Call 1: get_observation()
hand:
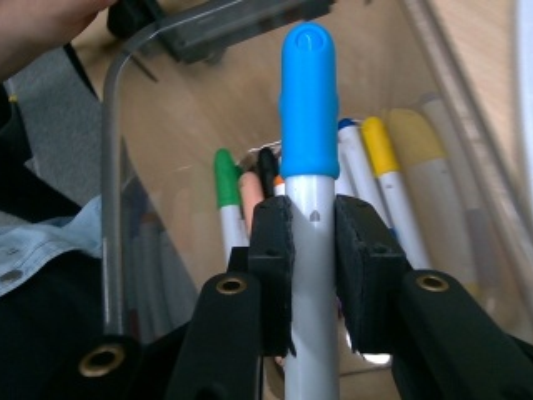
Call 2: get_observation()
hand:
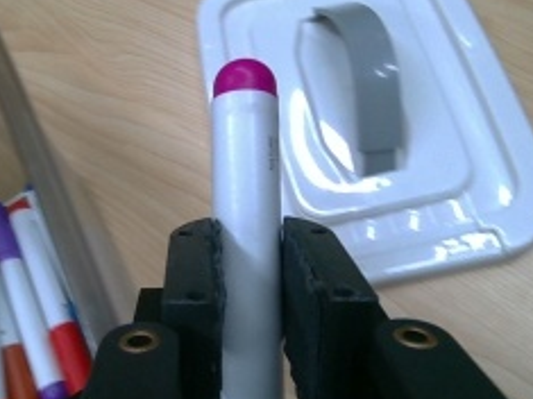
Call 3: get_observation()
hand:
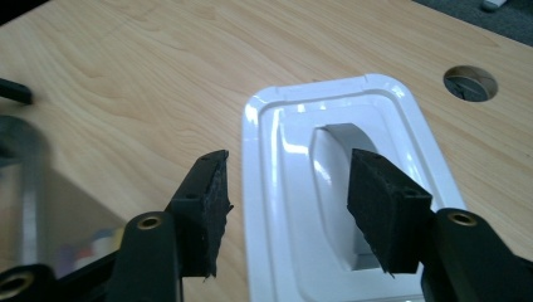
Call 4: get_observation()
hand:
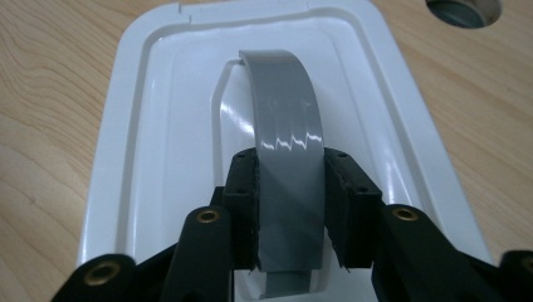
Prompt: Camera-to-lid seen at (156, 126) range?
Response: Approx. 15 cm

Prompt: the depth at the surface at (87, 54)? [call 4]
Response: Approx. 18 cm

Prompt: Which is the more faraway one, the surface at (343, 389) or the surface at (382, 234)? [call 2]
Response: The surface at (382, 234)

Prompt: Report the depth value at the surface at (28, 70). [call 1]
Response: Approx. 142 cm

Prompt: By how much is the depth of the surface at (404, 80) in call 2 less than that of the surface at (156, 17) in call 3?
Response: 7 cm

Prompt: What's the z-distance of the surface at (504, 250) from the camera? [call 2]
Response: Approx. 26 cm

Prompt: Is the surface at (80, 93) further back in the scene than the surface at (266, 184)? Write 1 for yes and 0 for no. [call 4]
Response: 1

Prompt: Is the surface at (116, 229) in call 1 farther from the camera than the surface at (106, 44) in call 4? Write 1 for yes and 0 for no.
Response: 0

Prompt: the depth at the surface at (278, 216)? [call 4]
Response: Approx. 8 cm

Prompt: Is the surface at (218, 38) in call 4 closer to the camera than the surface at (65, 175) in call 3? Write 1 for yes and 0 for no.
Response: 1

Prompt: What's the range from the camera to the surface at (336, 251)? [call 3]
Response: Approx. 20 cm

